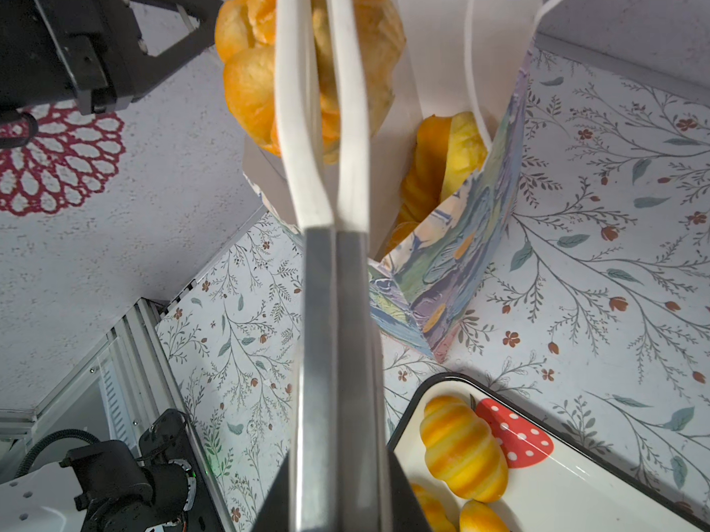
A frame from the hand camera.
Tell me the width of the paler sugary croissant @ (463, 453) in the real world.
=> That'd be about 0.065 meters.
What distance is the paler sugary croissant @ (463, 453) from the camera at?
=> Somewhere near 0.298 meters.
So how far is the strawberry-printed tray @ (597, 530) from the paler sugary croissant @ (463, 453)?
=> Roughly 0.123 meters in a straight line.
